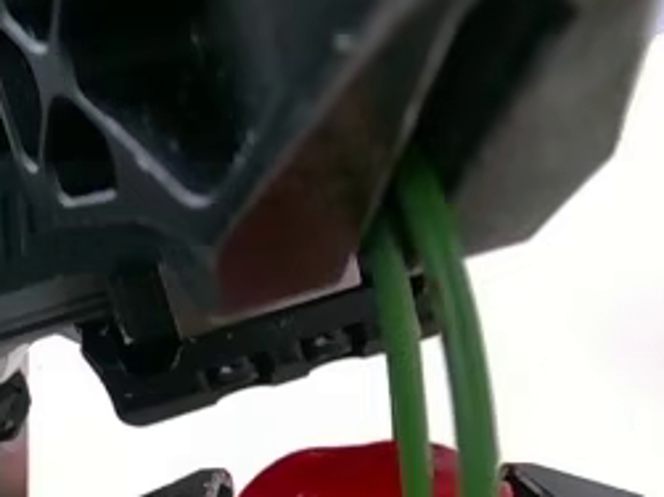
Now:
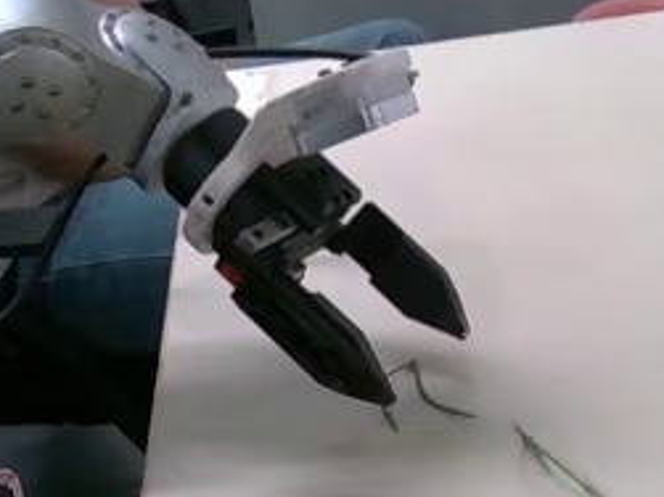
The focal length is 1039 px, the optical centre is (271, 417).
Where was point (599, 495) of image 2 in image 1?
out of view
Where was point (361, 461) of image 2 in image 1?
out of view
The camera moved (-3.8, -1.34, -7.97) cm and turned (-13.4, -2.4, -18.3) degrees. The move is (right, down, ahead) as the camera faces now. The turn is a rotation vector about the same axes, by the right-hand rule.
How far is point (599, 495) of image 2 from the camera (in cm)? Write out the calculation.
In image 1: out of view, so can't triangulate
Estimated depth ≈ 41.7 cm
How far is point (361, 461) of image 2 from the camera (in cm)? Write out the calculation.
In image 1: out of view, so can't triangulate
Estimated depth ≈ 45.1 cm
